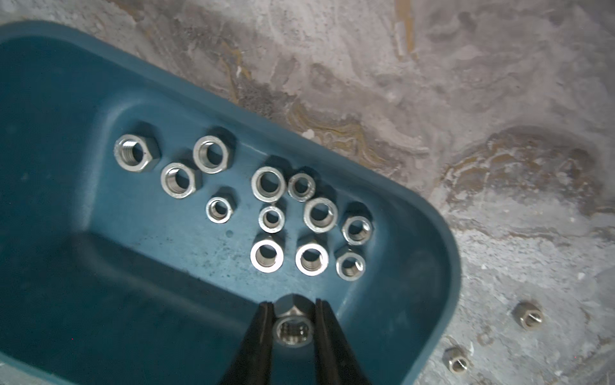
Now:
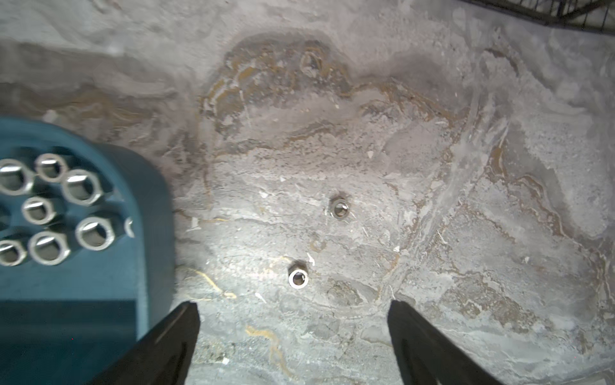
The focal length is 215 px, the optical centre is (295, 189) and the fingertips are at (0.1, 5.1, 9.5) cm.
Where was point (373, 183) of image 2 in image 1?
[569, 303]
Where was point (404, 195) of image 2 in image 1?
[592, 326]
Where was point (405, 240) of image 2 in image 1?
[571, 369]
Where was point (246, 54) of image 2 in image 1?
[510, 141]
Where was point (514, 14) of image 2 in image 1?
out of view
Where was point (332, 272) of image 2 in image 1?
[485, 368]
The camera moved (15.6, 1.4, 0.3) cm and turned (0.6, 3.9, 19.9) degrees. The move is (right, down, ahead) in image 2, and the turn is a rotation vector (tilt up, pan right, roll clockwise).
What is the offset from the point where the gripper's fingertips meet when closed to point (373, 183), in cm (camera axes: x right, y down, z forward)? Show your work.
Match in image 1: (569, 303)
Lens distortion: small
Corrected for the turn = (569, 303) rotated by (-0.6, -3.9, -19.9) degrees = (555, 206)
Disparity in x = 555 - 373 = 182 px
Pixels from centre = 555 - 295 = 260 px
Depth = (focal length * move right - pixels from centre * move ahead) / disparity = (215 * 15.6 - 260 * 0.3) / 182 = (3354 - 78) / 182 = 3276 / 182 = 18.0 cm
Right of the camera = (x - centre x) * depth / focal length = (373 - 295) * 18.0 / 215 = 6.5 cm
Down from the camera = (y - centre y) * depth / focal length = (183 - 189) * 18.0 / 215 = -0.5 cm
Offset = (right, down, depth) - fingertips = (6.5, -0.5, 18.0) - (0.1, 5.1, 9.5) = (6.4, -5.6, 8.5) cm
Would the fingertips close on that exact spot? no
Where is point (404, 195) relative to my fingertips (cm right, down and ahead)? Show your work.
Match in image 1: (592, 326)
Lens distortion: small
Corrected for the turn = (592, 326) rotated by (-0.6, -3.9, -19.9) degrees = (580, 219)
Disparity in x = 580 - 404 = 176 px
Pixels from centre = 580 - 295 = 285 px
Depth = (focal length * move right - pixels from centre * move ahead) / disparity = (215 * 15.6 - 285 * 0.3) / 176 = (3354 - 85.5) / 176 = 3268.5 / 176 = 18.6 cm
Right of the camera = (x - centre x) * depth / focal length = (404 - 295) * 18.6 / 215 = 9.4 cm
Down from the camera = (y - centre y) * depth / focal length = (195 - 189) * 18.6 / 215 = 0.5 cm
Offset = (right, down, depth) - fingertips = (9.4, 0.5, 18.6) - (0.1, 5.1, 9.5) = (9.3, -4.6, 9.1) cm
Would the fingertips close on that exact spot? no
